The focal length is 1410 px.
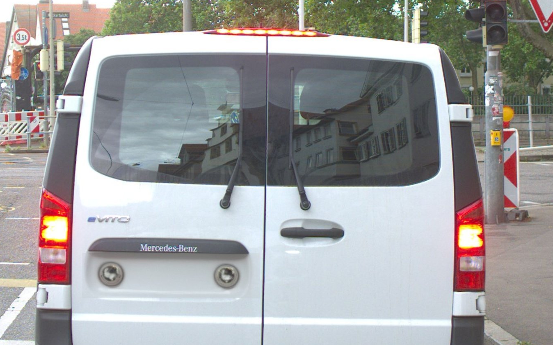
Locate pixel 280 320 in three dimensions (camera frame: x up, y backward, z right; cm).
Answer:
(-57, -545, 2)

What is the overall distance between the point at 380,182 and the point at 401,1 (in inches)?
1991

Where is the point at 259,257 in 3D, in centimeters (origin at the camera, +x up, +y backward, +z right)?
(-33, -541, -6)

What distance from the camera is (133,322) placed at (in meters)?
5.46

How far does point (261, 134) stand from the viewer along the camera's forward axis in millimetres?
5439

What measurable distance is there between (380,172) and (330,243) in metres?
0.35

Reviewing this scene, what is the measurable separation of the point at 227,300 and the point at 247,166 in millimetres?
520

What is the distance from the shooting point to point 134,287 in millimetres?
5421

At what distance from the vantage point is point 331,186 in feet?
17.7

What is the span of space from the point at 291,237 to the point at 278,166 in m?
0.28

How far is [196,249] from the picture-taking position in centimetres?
545

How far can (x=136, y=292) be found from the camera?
5.48 meters

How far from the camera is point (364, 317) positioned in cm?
546

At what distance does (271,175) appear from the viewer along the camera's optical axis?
5458 millimetres

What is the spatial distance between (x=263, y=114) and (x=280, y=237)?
49 centimetres

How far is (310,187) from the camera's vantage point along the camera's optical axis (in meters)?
5.45

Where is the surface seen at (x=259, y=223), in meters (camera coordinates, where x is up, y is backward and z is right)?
(-0.20, -5.44, -0.07)

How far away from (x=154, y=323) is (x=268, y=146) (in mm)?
812
